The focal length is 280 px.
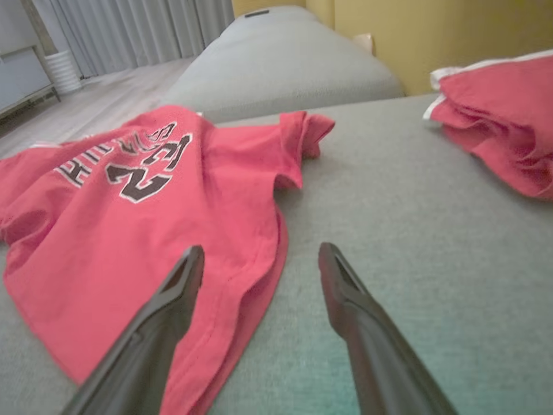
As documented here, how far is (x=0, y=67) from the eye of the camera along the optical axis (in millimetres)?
1993

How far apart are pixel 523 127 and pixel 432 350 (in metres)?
0.149

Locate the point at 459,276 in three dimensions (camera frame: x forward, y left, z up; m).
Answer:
(0.152, -0.096, -0.036)

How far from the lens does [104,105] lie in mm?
2199

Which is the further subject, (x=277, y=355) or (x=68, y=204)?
(x=68, y=204)

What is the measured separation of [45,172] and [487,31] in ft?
2.133

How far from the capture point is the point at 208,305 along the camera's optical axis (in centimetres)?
14.9

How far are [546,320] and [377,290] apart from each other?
2.96 inches

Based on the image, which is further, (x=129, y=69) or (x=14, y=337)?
(x=129, y=69)

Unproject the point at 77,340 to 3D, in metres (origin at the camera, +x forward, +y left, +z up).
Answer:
(0.141, 0.109, -0.073)

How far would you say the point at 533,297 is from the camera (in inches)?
5.48

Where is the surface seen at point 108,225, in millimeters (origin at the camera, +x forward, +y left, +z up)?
(210, 130, -14)

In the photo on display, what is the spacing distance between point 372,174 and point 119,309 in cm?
20.0

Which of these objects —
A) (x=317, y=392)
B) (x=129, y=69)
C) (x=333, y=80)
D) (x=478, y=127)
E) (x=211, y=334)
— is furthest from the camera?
(x=129, y=69)

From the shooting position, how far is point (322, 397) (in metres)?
0.115

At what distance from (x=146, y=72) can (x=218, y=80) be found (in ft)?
9.677

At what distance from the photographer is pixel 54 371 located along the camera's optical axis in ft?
0.437

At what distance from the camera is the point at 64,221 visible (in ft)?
0.674

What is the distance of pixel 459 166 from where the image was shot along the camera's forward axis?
227 mm

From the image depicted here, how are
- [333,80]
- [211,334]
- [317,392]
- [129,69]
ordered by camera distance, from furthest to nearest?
1. [129,69]
2. [333,80]
3. [211,334]
4. [317,392]

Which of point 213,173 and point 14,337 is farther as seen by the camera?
point 213,173

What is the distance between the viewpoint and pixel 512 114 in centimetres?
19.7

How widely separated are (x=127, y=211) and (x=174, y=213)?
4.9 cm
